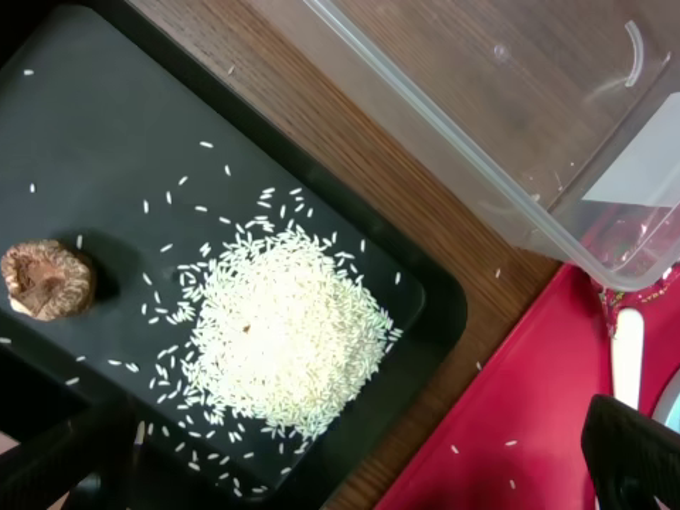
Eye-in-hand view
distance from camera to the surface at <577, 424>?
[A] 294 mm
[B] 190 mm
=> A
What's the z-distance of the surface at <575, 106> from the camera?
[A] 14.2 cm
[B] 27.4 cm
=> B
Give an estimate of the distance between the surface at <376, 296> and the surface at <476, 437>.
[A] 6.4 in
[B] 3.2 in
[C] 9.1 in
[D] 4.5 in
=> D
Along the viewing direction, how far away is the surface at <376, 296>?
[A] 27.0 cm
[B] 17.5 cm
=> A
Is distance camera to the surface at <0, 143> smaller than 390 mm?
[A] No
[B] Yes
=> B
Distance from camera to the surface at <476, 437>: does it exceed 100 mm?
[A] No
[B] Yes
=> B
